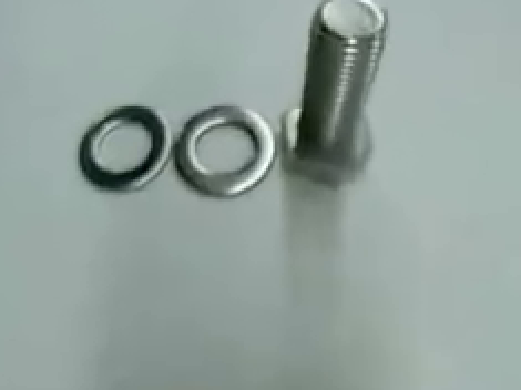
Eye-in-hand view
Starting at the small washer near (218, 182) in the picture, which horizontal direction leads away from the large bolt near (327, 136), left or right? Left
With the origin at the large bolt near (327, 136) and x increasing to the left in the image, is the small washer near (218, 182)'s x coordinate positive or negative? Positive
